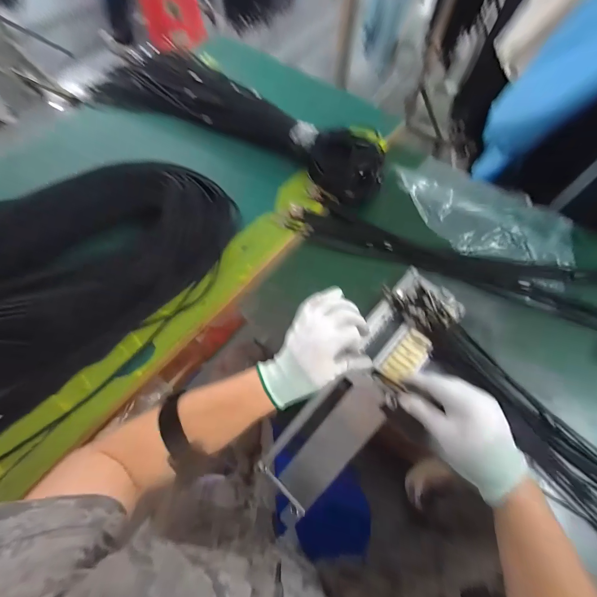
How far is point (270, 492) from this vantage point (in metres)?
0.48

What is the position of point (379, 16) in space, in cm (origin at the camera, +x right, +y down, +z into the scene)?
(36.0, -126.1, 127.0)

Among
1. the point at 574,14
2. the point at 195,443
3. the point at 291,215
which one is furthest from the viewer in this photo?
the point at 574,14

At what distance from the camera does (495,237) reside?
0.49 meters

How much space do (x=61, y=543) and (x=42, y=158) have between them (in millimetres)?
2233

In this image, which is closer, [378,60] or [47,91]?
[378,60]

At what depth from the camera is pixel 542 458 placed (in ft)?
1.19

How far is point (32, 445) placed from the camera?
1.151ft

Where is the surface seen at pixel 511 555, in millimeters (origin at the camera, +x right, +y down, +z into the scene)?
(204, 247, 273)

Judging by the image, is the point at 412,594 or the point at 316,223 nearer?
the point at 412,594

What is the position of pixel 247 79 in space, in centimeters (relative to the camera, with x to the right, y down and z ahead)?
(-15.7, -66.8, 86.8)

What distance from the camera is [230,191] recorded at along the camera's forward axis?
1.02m

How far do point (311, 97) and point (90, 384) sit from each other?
38.96 inches

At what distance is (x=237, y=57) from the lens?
2.716 ft

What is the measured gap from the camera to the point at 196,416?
0.32 metres

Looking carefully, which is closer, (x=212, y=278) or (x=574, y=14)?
(x=212, y=278)

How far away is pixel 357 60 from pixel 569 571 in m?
1.80

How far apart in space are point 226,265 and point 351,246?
1.097 ft

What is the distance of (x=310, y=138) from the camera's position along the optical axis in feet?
1.71

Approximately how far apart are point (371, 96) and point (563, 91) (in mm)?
1091

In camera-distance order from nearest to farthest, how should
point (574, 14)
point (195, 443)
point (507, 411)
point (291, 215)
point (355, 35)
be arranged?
1. point (195, 443)
2. point (507, 411)
3. point (291, 215)
4. point (574, 14)
5. point (355, 35)

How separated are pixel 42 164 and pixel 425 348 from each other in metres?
2.26

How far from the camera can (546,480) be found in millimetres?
358
